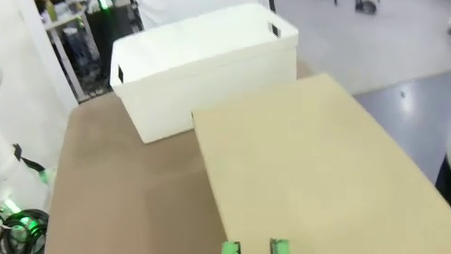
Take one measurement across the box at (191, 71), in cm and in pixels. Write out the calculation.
Real size ≈ 33.5 cm
Edge pixels: (118, 95), (297, 38)
Size in pixels = √((297 − 118)² + (95 − 38)²) = 188 px
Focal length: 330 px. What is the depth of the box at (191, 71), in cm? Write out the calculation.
Distance from the camera = focal length × real size / size in pixels = 330 × 33.5 / 188 = 58.8 cm
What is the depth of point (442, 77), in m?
2.229
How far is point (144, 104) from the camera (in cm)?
58.0
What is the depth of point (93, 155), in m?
0.653
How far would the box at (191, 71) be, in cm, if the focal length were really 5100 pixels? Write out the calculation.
Distance from the camera = focal length × real size / size in pixels = 5100 × 33.5 / 188 = 908.8 cm
